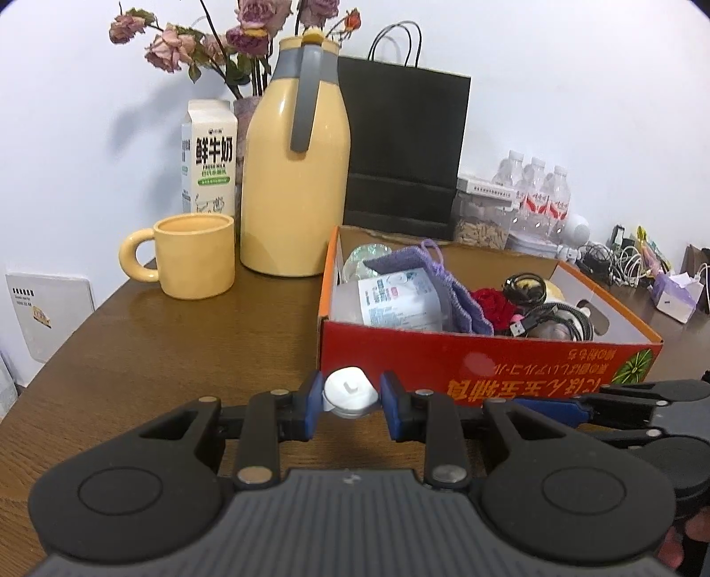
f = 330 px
In this picture, how far from the camera is the raised nub near (348, 386), in cm? Format: JSON -> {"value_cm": 13.7}
which of the spot at (294, 490) and the grey handle near (305, 111) does the camera see from farther away
Format: JSON -> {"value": "grey handle near (305, 111)"}
Which sits further from the lens, the brown wooden table near (178, 337) or the yellow ceramic mug near (195, 255)? Format: JSON -> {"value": "yellow ceramic mug"}
Judging from the image, how far is the yellow ceramic mug near (195, 255) from the brown wooden table near (178, 337), in cm? Format: JSON -> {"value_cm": 9.2}
